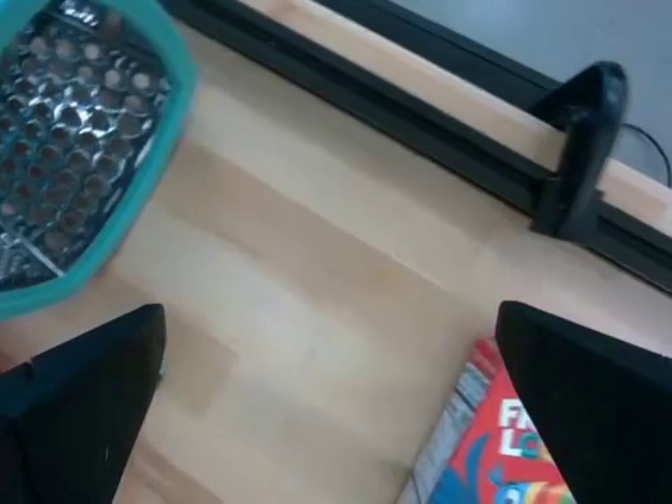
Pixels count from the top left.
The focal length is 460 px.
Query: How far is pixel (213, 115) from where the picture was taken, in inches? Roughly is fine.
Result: 10 inches
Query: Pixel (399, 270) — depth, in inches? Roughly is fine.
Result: 9 inches
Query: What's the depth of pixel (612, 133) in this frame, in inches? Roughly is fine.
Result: 8 inches
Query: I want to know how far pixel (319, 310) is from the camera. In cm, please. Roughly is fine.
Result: 24 centimetres
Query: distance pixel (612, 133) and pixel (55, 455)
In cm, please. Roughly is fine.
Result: 22 centimetres
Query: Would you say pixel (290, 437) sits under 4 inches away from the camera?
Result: no
